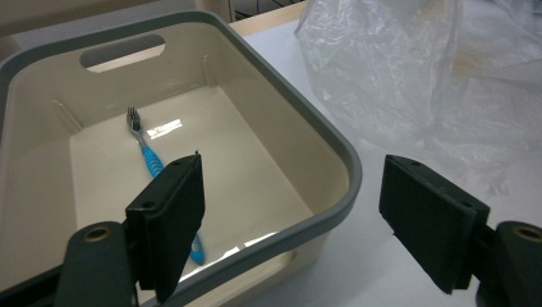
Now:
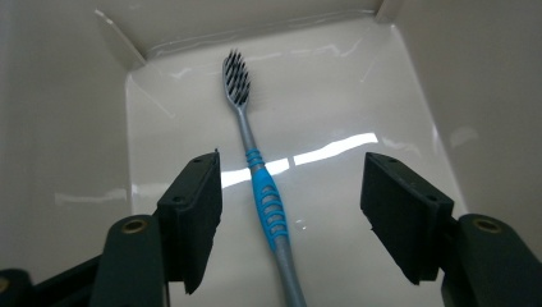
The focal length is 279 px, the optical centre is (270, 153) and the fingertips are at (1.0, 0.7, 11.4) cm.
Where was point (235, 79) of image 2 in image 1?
[133, 119]
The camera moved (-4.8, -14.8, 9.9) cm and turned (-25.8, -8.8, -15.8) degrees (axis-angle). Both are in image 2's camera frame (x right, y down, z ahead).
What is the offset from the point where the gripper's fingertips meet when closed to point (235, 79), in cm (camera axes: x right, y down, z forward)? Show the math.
Same point in image 1: (133, 119)
Lens distortion: small
With the camera's turn undone = (133, 119) rotated by (25.8, 8.8, 15.8) degrees = (196, -56)
Shift in y = -56 - 79 = -135 px
Pixels from centre = -56 - 153 = -209 px
Depth = (focal length × move down - pixels from centre × move ahead) / shift = (279 × (-14.8) - (-209) × 9.9) / (-135) = (-4129.2 - (-2069.1)) / (-135) = -2060.1 / (-135) = 15.3 cm
Right of the camera = (x - centre x) × depth / focal length = (235 - 270) × 15.3 / 279 = -1.9 cm
Down from the camera = (y - centre y) × depth / focal length = (79 - 153) × 15.3 / 279 = -4.1 cm
Offset = (right, down, depth) - fingertips = (-1.9, -4.1, 15.3) - (1.0, 0.7, 11.4) = (-2.9, -4.8, 3.9) cm
Between the fingers? no
